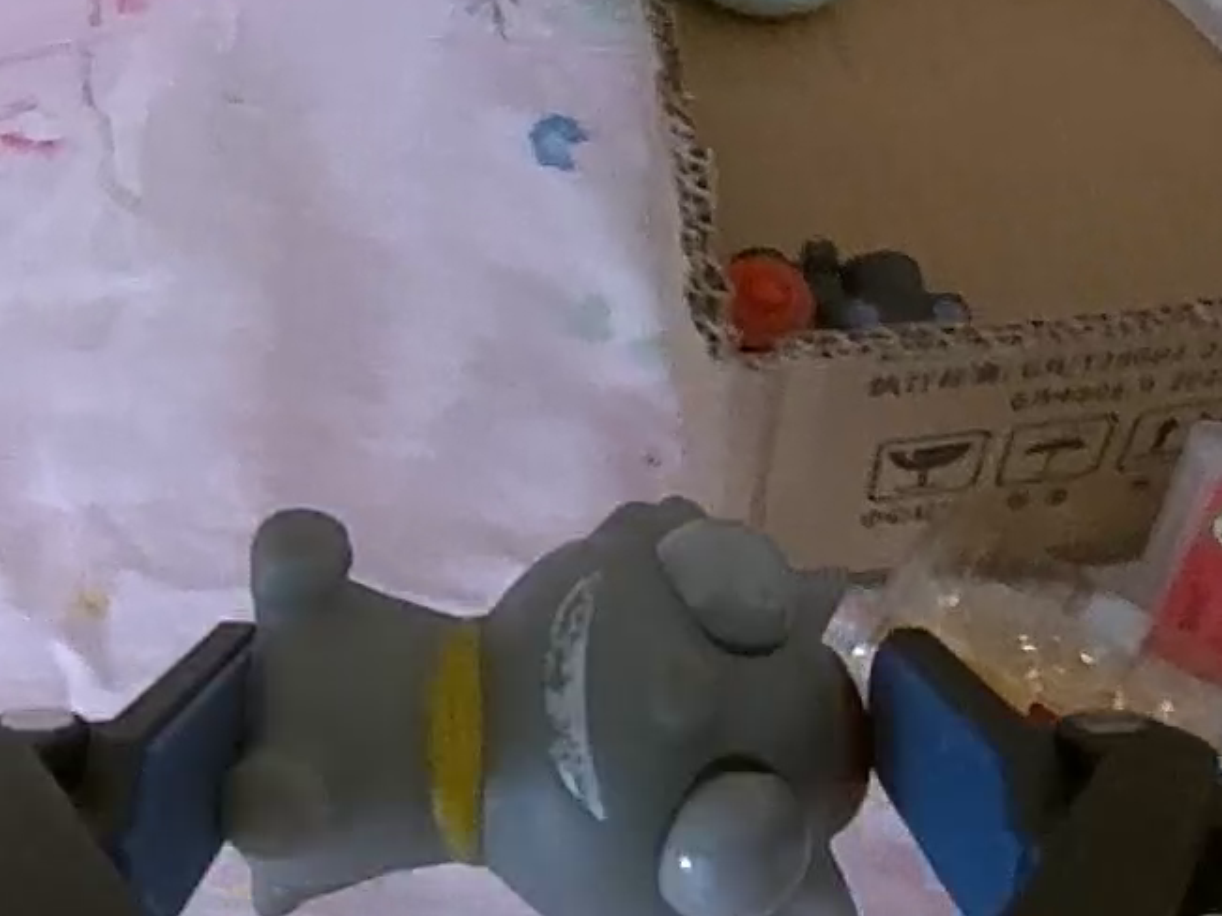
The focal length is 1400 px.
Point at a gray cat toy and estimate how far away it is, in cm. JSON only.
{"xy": [641, 742], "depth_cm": 12.8}
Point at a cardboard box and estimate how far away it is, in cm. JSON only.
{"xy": [1016, 96], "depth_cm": 34.1}
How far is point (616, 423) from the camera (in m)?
0.30
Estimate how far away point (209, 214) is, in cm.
33.3
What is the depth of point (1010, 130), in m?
0.33
